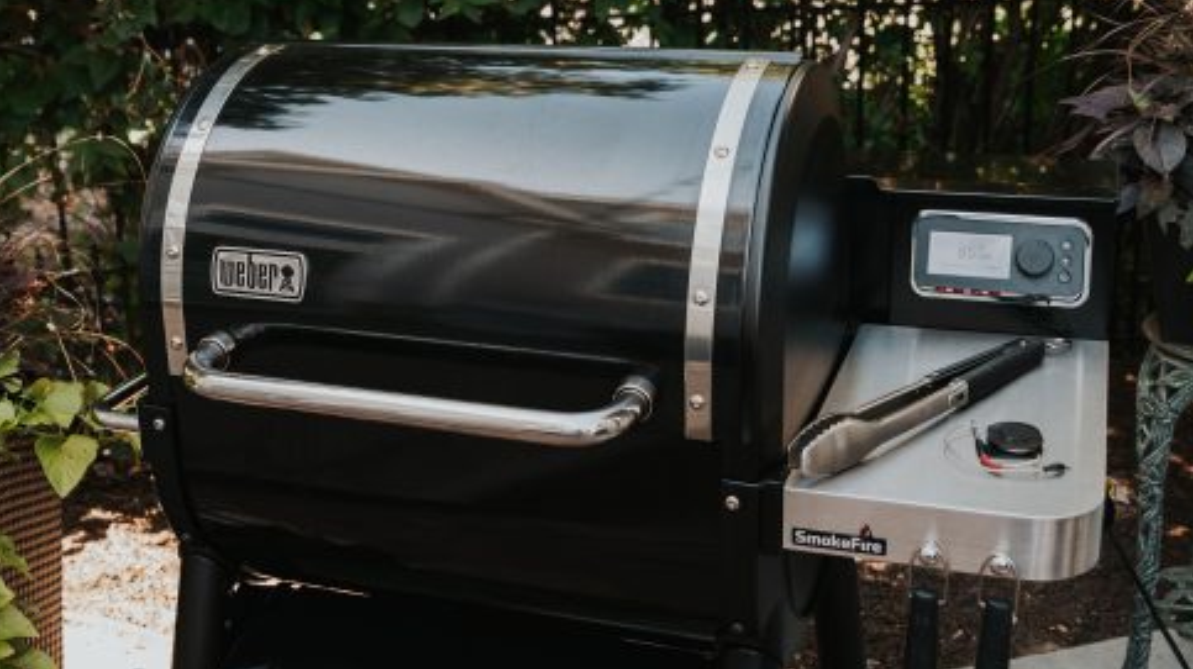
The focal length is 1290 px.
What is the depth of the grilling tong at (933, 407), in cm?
151.8
